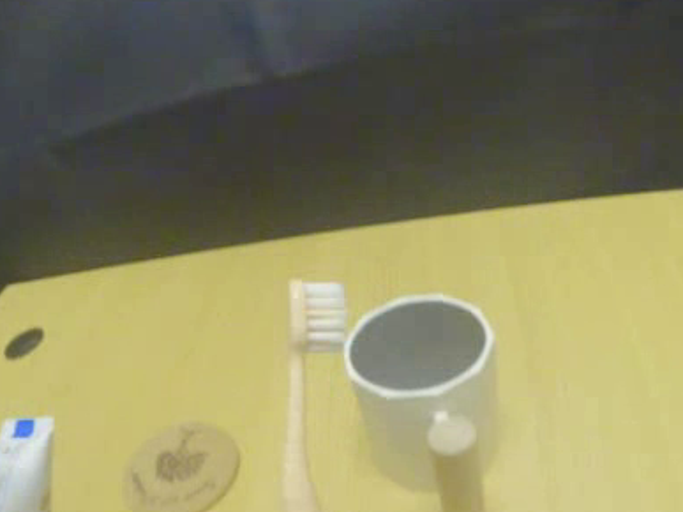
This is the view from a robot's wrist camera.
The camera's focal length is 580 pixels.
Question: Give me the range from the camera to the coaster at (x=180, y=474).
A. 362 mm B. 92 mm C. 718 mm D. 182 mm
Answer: A

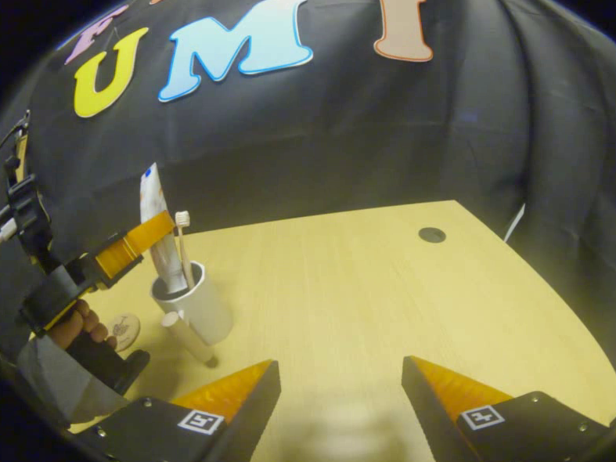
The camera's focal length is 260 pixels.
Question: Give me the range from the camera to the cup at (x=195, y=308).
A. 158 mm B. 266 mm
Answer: B

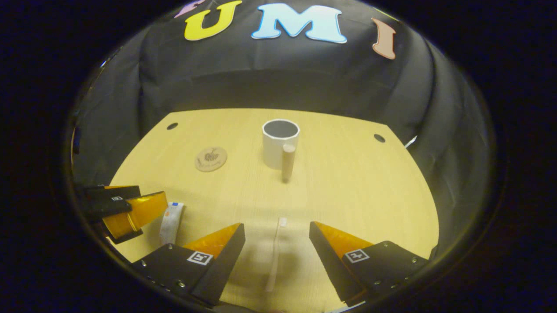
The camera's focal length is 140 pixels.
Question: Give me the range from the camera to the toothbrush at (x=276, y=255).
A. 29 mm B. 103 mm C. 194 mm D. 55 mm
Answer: C

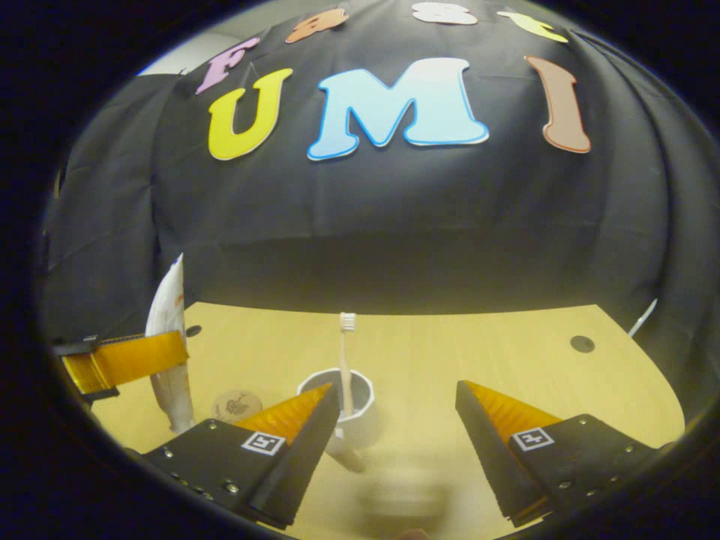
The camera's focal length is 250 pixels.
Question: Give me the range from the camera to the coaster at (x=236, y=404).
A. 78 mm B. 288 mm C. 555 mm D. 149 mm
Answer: B

